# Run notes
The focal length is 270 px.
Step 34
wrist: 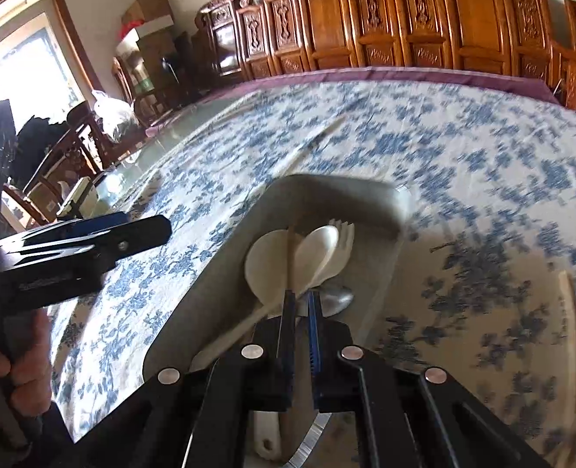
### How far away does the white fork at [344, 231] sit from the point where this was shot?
20 centimeters.

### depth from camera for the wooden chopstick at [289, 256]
21 centimeters.

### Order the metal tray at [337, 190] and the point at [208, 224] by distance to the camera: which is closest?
The metal tray at [337, 190].

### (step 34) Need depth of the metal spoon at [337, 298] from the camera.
19 centimeters.

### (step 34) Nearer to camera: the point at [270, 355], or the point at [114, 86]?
The point at [270, 355].

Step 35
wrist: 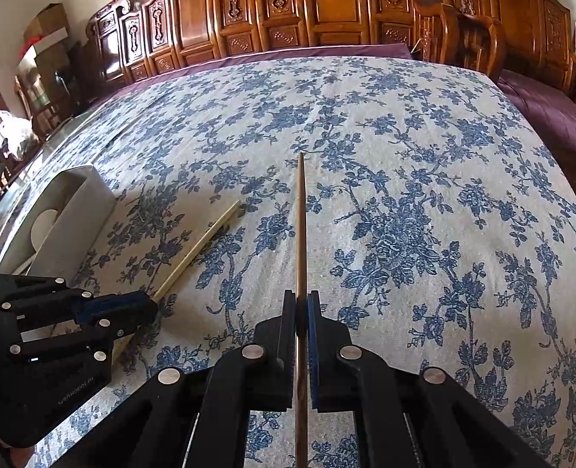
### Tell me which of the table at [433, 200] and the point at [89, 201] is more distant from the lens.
The point at [89, 201].

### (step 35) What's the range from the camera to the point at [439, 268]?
16 centimeters.

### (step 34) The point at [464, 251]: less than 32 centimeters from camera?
Yep.

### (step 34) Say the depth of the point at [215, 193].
36 centimeters.

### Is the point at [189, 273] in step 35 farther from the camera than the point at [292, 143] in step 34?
Nope.

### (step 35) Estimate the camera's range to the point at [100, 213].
24 centimeters.

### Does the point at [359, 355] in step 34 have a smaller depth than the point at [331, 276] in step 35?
Yep.

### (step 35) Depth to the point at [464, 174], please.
20 centimeters.

